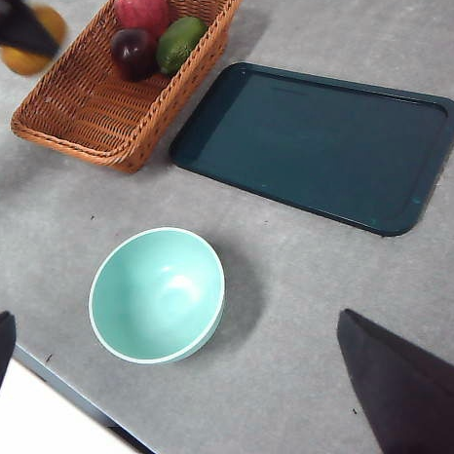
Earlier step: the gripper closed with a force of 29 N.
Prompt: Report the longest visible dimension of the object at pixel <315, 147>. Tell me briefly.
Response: Probably 0.268 meters.

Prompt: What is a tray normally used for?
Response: Carrying or serving items

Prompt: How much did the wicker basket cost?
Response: Can't tell from the photo

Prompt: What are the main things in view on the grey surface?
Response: Bowl, tray, basket, fruit

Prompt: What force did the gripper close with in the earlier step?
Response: 29 N

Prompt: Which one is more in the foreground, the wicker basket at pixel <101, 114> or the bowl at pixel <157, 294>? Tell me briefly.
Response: It's the bowl.

